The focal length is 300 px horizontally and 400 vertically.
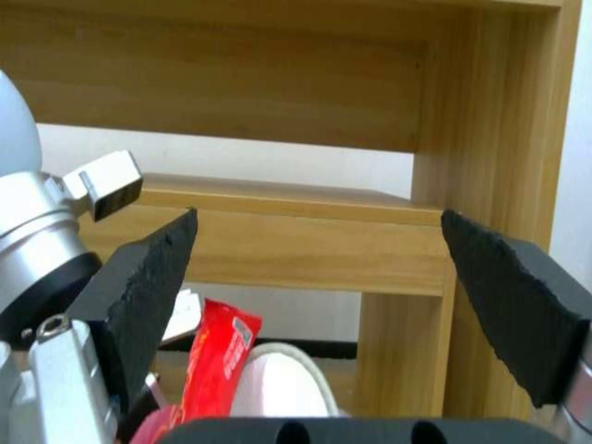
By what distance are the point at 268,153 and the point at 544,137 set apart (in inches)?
28.23

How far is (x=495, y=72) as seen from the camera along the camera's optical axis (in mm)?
460

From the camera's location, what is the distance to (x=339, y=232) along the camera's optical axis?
1.315ft

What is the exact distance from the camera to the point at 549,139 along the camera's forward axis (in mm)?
378

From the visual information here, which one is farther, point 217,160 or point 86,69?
point 217,160

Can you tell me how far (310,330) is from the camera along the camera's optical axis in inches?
43.82

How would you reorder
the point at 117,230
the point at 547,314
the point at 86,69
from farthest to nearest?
the point at 86,69
the point at 117,230
the point at 547,314

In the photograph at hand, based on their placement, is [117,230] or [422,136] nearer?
[117,230]

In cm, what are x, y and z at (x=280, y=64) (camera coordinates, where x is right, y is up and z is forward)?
(-3.6, 26.6, 66.7)

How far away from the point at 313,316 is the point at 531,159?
2.692ft

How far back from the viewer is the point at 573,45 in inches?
14.47

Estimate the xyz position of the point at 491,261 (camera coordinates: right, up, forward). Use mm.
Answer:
(64, -9, 98)

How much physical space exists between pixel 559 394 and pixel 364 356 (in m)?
0.73

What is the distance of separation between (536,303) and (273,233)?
0.33 metres

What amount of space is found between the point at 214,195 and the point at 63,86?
1.761 ft

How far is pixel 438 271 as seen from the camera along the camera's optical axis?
1.352ft

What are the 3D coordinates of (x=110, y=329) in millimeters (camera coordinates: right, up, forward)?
(-44, -19, 70)

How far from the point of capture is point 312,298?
1.08 metres

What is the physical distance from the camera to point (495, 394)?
0.46m

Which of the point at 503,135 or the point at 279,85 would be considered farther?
the point at 279,85

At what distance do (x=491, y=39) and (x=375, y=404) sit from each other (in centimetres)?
58.7

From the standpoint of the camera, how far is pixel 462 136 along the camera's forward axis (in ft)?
1.77

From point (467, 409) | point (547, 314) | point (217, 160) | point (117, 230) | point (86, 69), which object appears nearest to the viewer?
point (547, 314)
